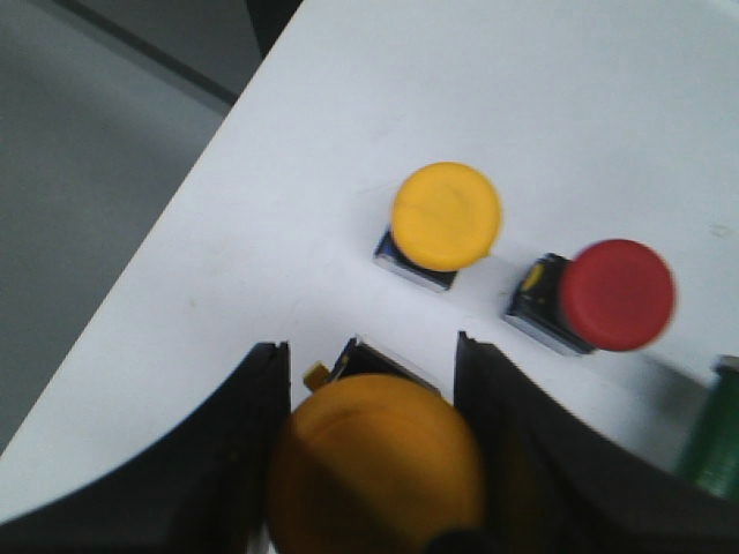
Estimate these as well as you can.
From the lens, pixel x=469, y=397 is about 4.7 inches away.
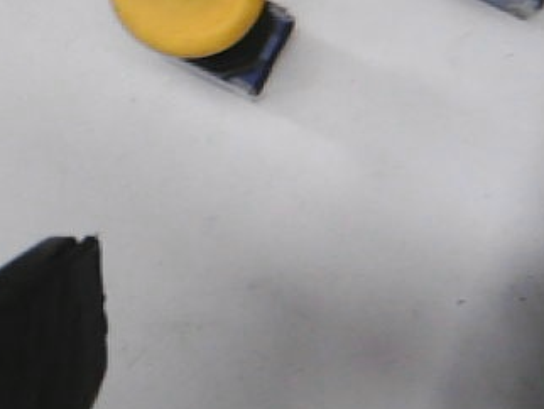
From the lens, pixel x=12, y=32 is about 11.0 inches away.
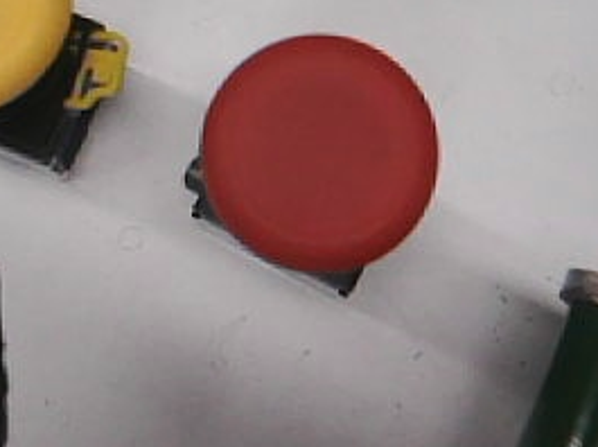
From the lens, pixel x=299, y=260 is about 6.9 inches away.
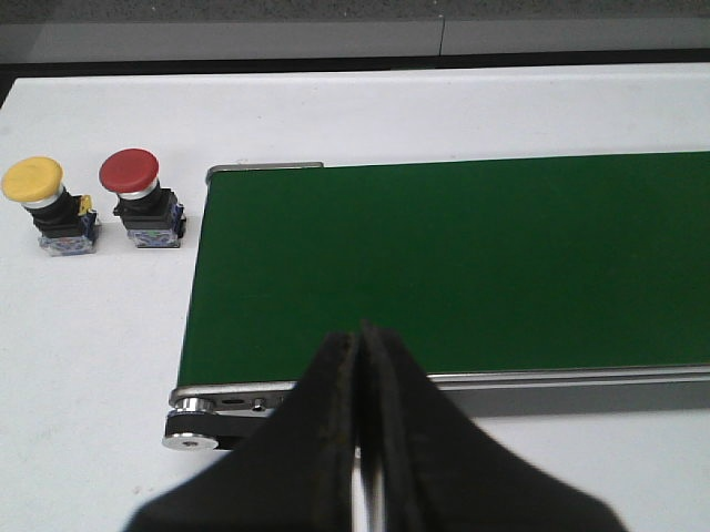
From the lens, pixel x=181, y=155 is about 18.5 inches away.
